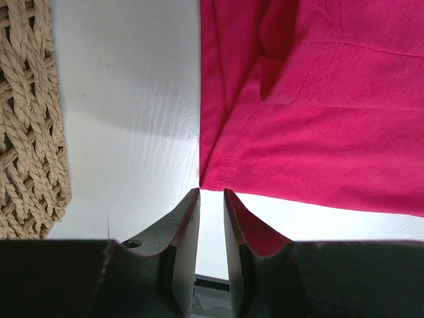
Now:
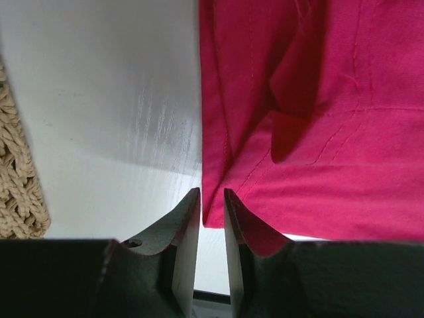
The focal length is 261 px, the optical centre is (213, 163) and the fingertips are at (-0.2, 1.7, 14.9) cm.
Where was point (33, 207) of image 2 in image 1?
[60, 177]
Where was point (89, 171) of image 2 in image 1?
[113, 142]
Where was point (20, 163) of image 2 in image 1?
[57, 129]
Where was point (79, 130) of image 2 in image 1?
[109, 99]
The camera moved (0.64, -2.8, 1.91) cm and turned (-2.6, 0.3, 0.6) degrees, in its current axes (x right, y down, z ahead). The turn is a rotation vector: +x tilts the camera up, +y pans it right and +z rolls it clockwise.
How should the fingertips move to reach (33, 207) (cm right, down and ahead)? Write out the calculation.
Same point in image 1: (60, 177)
Lens distortion: small
Corrected for the turn = (60, 177) rotated by (2.6, -0.3, -0.6) degrees = (58, 167)
Parallax in y = 167 - 207 = -40 px
Pixels from centre = 167 - 163 = 4 px
Depth = (focal length * move down - pixels from centre * move ahead) / parallax = (261 * (-2.8) - 4 * 1.91) / (-40) = (-730.8 - 7.64) / (-40) = -738.44 / (-40) = 18.5 cm
Right of the camera ~ -13.0 cm
Down from the camera ~ 3.2 cm
From the fingertips = (right, down, depth) - fingertips = (-13.0, 3.2, 18.5) - (-0.2, 1.7, 14.9) = (-12.8, 1.5, 3.6) cm
Between the fingers? no
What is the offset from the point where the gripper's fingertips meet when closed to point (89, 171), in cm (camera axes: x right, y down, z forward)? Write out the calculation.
Same point in image 1: (113, 142)
Lens distortion: small
Corrected for the turn = (113, 142) rotated by (2.6, -0.3, -0.6) degrees = (111, 131)
Parallax in y = 131 - 171 = -40 px
Pixels from centre = 131 - 163 = -32 px
Depth = (focal length * move down - pixels from centre * move ahead) / parallax = (261 * (-2.8) - (-32) * 1.91) / (-40) = (-730.8 - (-61.12)) / (-40) = -669.68 / (-40) = 16.7 cm
Right of the camera = (x - centre x) * depth / focal length = (89 - 213) * 16.7 / 261 = -7.9 cm
Down from the camera = (y - centre y) * depth / focal length = (171 - 163) * 16.7 / 261 = 0.5 cm
From the fingertips = (right, down, depth) - fingertips = (-7.9, 0.5, 16.7) - (-0.2, 1.7, 14.9) = (-7.7, -1.2, 1.8) cm
Between the fingers? no
